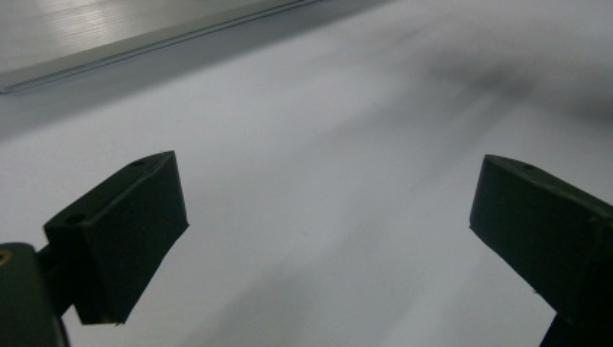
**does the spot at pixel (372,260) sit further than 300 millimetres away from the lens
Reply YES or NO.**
NO

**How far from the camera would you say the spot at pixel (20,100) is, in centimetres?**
around 19.9 centimetres

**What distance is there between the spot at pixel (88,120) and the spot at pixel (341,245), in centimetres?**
around 17.1 centimetres

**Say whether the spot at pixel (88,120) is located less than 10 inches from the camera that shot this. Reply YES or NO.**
YES

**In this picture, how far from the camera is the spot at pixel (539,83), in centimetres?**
around 26.4 centimetres

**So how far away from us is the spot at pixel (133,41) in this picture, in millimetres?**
around 231 millimetres

